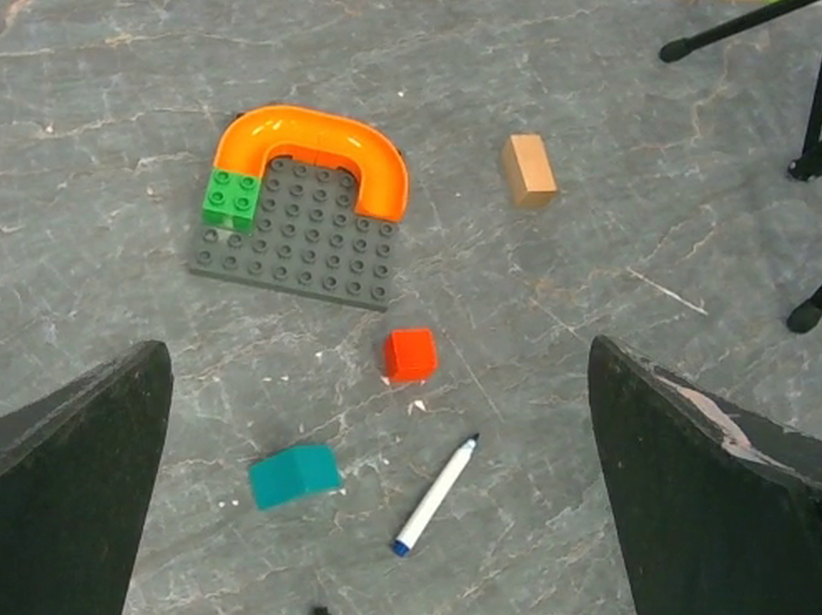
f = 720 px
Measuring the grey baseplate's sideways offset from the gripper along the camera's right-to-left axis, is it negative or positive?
positive
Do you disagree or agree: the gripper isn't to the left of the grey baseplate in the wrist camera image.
agree
